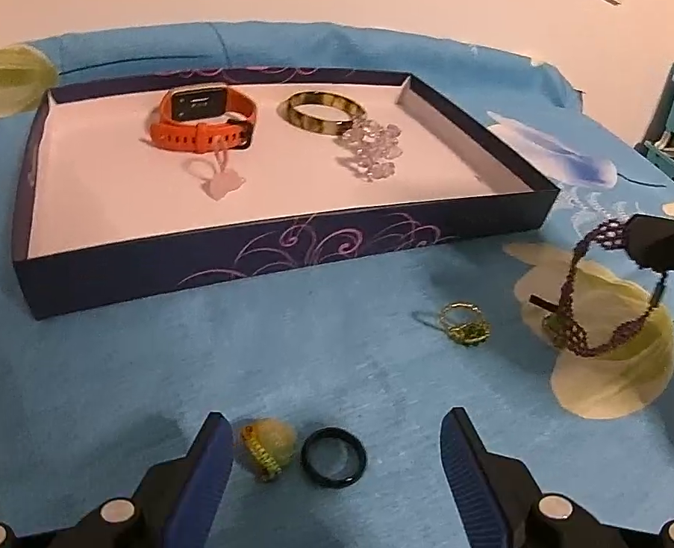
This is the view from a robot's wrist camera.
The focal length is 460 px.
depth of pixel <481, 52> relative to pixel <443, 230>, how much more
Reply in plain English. Estimated 27.0 centimeters.
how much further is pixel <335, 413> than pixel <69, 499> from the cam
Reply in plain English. Close to 4.7 centimeters.
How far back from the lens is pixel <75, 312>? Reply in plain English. Close to 16.6 centimeters.
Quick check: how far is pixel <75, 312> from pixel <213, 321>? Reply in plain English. About 5.9 centimeters, straight-line.
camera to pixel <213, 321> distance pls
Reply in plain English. It's 17.9 centimeters away.
